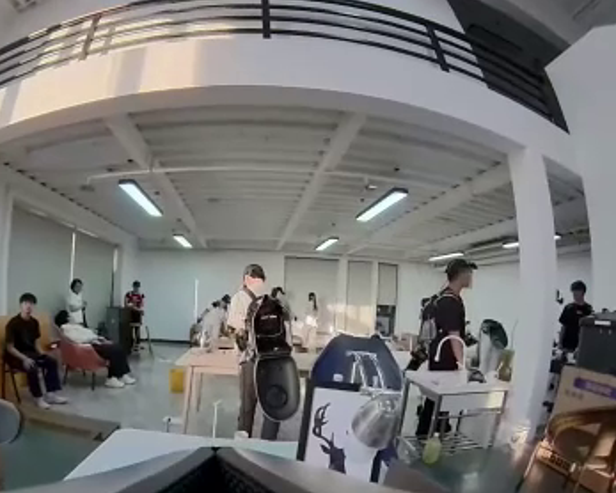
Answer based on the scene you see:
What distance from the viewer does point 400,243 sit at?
4.997 m

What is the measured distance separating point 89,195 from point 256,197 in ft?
8.431

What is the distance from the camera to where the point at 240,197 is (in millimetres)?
4011

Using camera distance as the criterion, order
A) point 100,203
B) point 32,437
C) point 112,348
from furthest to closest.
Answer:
point 100,203, point 112,348, point 32,437

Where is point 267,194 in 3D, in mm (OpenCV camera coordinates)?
(-561, -761, 3947)

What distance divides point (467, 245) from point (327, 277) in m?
2.517

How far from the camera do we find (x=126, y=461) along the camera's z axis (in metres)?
0.319

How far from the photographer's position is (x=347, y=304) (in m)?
4.708

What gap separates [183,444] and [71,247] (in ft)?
15.411

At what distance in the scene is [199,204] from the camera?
4181 mm

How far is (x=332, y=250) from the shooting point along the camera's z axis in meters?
4.888

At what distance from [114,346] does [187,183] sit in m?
2.447

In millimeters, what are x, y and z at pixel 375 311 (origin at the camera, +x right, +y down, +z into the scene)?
(1206, 1082, 4758)

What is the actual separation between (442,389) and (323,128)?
230.0cm

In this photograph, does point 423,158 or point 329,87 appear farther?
point 423,158

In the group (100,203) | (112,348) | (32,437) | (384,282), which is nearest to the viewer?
(32,437)

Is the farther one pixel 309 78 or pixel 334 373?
pixel 309 78

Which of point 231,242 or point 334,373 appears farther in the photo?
point 231,242

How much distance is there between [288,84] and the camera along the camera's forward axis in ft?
5.613

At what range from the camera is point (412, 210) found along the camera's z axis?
4328 millimetres

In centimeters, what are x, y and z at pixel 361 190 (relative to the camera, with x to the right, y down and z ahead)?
(71.0, -74.2, 379.4)

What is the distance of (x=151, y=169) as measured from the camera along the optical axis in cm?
260.0

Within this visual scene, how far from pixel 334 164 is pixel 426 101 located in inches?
46.12
